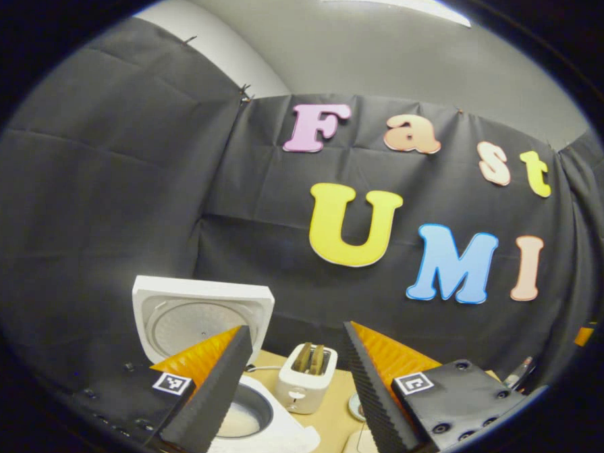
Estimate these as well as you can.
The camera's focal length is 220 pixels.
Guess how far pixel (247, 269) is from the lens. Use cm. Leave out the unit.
88.5
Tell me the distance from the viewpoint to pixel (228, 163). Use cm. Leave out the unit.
100.8
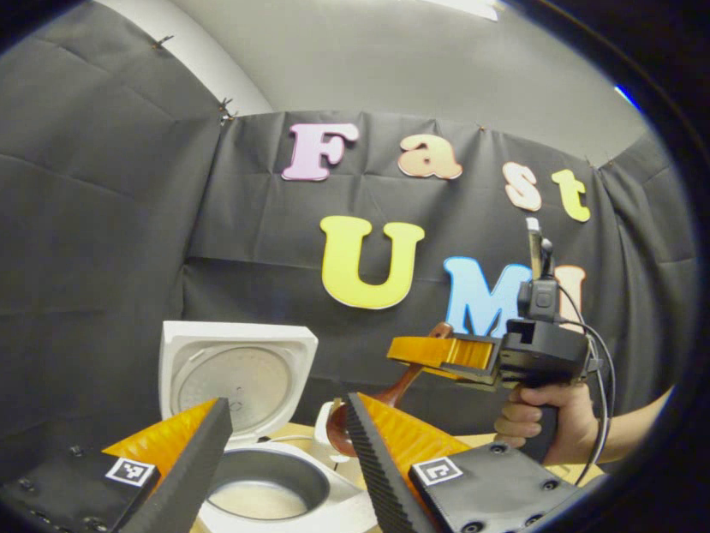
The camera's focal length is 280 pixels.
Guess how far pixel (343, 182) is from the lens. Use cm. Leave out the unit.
105.4
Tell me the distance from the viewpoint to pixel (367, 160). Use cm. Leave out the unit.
107.9
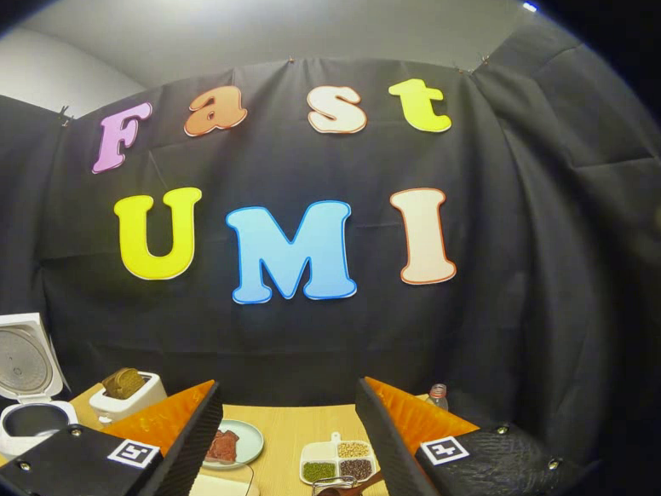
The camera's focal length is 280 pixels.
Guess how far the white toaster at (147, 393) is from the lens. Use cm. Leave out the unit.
43.2
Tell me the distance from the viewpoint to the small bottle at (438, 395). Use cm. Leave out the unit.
39.3
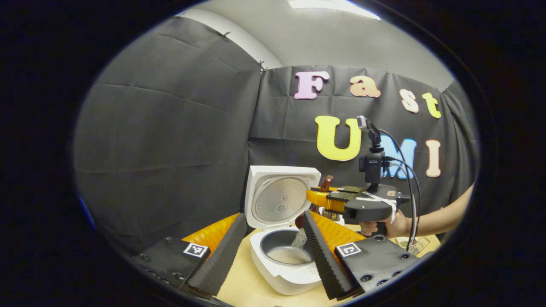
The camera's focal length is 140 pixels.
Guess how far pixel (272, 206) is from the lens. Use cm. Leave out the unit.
42.4
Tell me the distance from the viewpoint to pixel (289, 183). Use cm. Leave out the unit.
41.3
